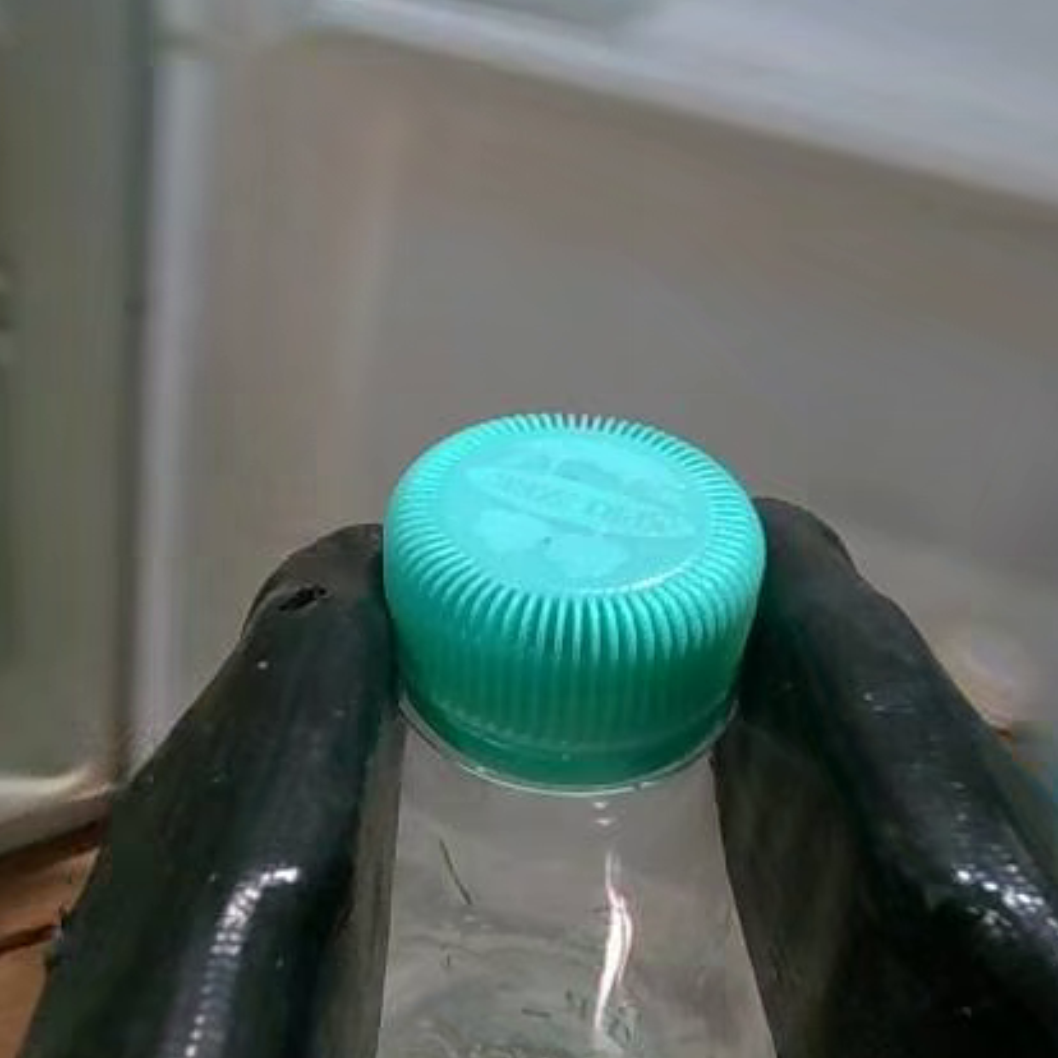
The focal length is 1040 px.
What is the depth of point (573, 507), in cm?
8.5
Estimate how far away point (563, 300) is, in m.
0.302
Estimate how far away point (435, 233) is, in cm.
29.3
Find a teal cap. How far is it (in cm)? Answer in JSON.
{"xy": [578, 573], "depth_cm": 7.7}
